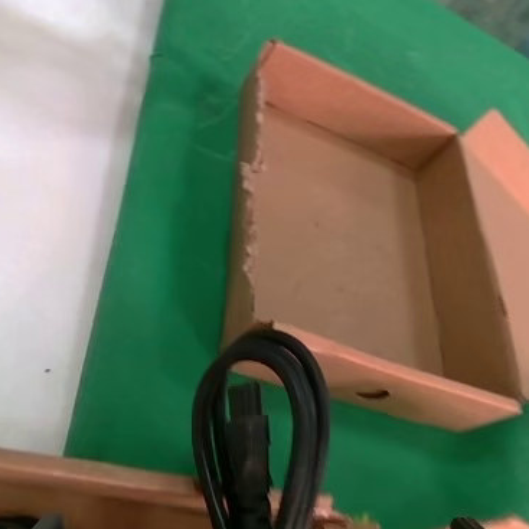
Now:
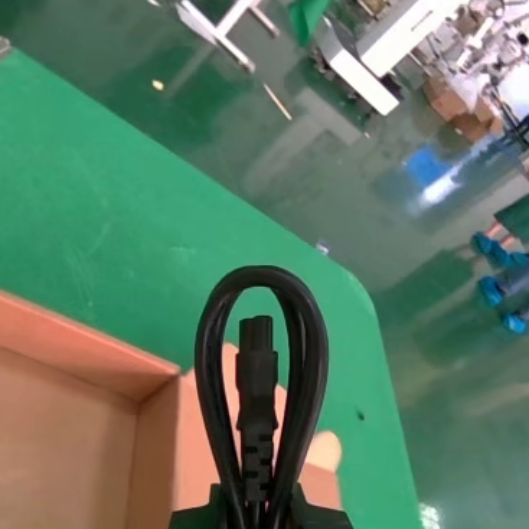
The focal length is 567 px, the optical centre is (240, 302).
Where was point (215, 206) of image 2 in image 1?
[432, 17]
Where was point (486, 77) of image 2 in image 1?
out of view
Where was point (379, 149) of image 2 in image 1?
[524, 4]
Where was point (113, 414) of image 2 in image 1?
[397, 178]
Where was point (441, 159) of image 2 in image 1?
out of view
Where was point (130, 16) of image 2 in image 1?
out of view
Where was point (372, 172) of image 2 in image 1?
[524, 27]
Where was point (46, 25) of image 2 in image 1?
out of view
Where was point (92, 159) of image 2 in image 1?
out of view
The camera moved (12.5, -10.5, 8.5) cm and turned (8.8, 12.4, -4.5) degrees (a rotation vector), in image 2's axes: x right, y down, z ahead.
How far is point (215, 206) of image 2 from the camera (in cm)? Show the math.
Match in image 1: (432, 17)
Lens distortion: small
Corrected for the turn = (432, 17) rotated by (-8.8, -12.4, 4.5) degrees = (312, 139)
Disparity in x = 312 − 215 = 97 px
Pixels from centre = 312 − 240 = 72 px
Depth = (focal length × move right − pixels from centre × move ahead) ÷ disparity = (567 × 12.5 − 72 × 8.5) ÷ 97 = (7087.5 − 612) ÷ 97 = 6475.5 ÷ 97 = 66.8 cm
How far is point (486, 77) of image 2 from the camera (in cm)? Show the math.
Match in image 1: out of view, so can't triangulate
Depth by eye ≈ 505.9 cm
